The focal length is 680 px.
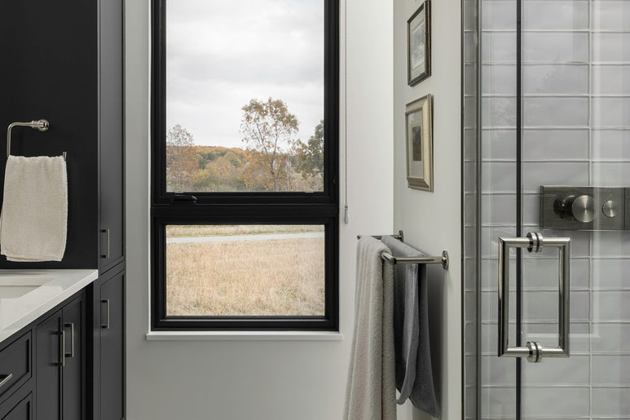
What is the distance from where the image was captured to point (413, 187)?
2032 millimetres

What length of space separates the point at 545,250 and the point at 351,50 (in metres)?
2.01

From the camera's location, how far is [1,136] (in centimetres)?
243

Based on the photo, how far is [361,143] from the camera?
119 inches

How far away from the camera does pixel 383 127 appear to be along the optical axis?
3.01m

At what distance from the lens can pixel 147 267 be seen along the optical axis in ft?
9.86

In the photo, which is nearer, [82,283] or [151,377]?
[82,283]

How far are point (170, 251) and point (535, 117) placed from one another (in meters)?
2.20

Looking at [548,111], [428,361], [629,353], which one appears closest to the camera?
[629,353]

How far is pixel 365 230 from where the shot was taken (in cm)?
305

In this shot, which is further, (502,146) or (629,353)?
(502,146)

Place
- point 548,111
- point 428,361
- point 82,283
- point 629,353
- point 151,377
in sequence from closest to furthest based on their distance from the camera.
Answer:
1. point 629,353
2. point 548,111
3. point 428,361
4. point 82,283
5. point 151,377

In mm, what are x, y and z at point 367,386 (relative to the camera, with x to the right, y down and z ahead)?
(142, 476, 1867)

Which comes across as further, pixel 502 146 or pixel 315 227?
pixel 315 227

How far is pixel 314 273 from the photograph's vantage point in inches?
123

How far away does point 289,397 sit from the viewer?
3.06 m

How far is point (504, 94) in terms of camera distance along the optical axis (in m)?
1.31

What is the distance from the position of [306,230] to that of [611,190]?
226 centimetres

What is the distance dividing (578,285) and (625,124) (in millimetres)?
289

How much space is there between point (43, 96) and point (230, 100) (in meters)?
0.88

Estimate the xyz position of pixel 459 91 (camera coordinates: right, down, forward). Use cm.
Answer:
(32, -27, 151)

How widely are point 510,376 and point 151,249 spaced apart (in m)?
2.07

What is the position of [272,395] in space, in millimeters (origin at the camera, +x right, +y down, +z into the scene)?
(-189, 819, 3057)
